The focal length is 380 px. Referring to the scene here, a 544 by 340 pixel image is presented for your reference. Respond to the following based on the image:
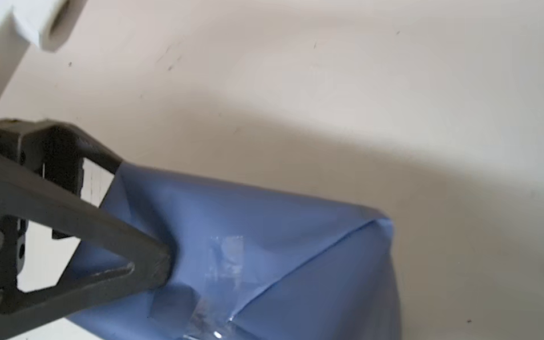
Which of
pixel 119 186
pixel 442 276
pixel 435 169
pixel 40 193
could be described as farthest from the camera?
pixel 435 169

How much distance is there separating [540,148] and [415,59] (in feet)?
0.35

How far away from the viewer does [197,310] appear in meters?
0.14

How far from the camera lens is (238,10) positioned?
1.407 ft

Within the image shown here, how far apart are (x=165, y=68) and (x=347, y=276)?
1.163 feet

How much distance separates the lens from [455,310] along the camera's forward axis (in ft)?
0.77

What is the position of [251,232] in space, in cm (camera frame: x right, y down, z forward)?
(-0.8, 2.3, 14.4)

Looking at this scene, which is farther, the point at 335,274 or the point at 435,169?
the point at 435,169

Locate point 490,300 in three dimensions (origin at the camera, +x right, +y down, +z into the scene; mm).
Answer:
(124, 72, 231)

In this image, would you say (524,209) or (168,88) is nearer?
(524,209)

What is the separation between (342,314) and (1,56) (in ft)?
0.55

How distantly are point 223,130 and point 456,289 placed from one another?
0.22 meters

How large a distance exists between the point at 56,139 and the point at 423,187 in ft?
0.77

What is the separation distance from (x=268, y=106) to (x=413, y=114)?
118 millimetres

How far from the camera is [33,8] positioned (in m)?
0.15

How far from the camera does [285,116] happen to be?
34.1cm

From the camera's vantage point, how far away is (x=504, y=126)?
0.28 m

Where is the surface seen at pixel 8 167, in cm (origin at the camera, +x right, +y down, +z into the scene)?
(-9.4, -0.1, 12.6)

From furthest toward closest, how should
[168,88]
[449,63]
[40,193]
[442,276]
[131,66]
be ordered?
[131,66] → [168,88] → [449,63] → [442,276] → [40,193]

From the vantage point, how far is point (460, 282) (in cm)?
24.1

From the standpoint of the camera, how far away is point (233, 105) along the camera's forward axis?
367 millimetres

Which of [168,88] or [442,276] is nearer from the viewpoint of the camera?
[442,276]

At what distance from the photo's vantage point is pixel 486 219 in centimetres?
25.4
